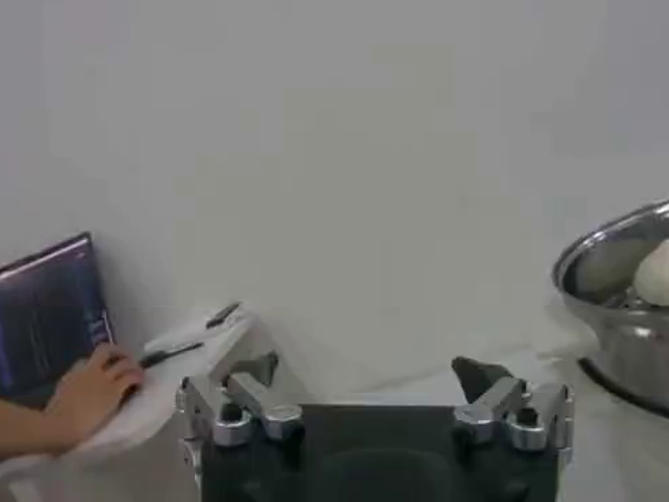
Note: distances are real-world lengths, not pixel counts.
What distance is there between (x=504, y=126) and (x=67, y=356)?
0.825m

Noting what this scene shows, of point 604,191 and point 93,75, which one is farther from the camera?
point 93,75

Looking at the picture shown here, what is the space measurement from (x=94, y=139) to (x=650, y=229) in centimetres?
83.3

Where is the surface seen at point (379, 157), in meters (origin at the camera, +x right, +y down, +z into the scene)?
(0.071, -0.147, 0.707)

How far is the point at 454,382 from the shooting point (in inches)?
28.38

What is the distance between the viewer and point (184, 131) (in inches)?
29.79

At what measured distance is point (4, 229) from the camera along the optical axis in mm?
868

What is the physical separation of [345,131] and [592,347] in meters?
0.494

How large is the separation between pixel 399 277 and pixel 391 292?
30 mm

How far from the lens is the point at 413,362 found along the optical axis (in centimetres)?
78.4

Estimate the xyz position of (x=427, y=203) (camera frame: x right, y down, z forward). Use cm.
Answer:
(14.7, -7.4, 71.0)

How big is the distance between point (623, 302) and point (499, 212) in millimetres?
282

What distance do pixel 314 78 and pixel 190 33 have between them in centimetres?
21.3

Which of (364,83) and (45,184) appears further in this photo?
(45,184)

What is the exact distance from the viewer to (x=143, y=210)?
80.6 cm

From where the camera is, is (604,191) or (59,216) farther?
(59,216)

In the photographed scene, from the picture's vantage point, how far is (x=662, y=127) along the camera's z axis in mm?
610

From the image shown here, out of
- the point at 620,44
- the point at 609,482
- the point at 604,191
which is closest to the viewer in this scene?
the point at 609,482

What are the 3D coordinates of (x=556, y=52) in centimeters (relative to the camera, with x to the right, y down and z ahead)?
(31.0, -27.6, 61.6)

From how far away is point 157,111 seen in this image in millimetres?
757

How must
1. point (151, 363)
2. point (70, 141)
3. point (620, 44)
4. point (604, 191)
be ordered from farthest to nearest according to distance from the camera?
1. point (70, 141)
2. point (151, 363)
3. point (604, 191)
4. point (620, 44)

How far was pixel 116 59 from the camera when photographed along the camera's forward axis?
74.8cm

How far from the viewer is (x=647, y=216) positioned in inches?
17.44
